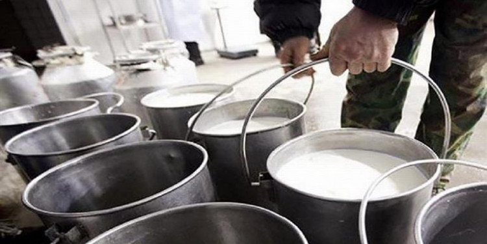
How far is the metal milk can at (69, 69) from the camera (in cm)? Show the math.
Edge pixels: (40, 76), (115, 76)
Actual size ≈ 31.8 cm
Size in the image = 115 − 40 = 75 px
Focal length ≈ 330 px
Distance from the camera = focal length × actual size ÷ size in the image = 330 × 31.8 ÷ 75 = 139.9 cm
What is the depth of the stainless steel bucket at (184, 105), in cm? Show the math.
Edge pixels: (140, 101), (226, 86)
Actual size ≈ 23.5 cm
Size in the image = √((226 − 140)² + (101 − 86)²) = 87 px
Distance from the camera = focal length × actual size ÷ size in the image = 330 × 23.5 ÷ 87 = 89.1 cm
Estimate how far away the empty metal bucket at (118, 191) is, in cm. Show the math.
Edge pixels: (32, 212), (208, 155)
Actual size ≈ 34.6 cm
Size in the image = √((208 − 32)² + (212 − 155)²) = 185 px
Distance from the camera = focal length × actual size ÷ size in the image = 330 × 34.6 ÷ 185 = 61.7 cm
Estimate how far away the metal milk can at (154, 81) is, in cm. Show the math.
Edge pixels: (117, 81), (197, 81)
Actual size ≈ 30.6 cm
Size in the image = 197 − 117 = 80 px
Distance from the camera = focal length × actual size ÷ size in the image = 330 × 30.6 ÷ 80 = 126.2 cm
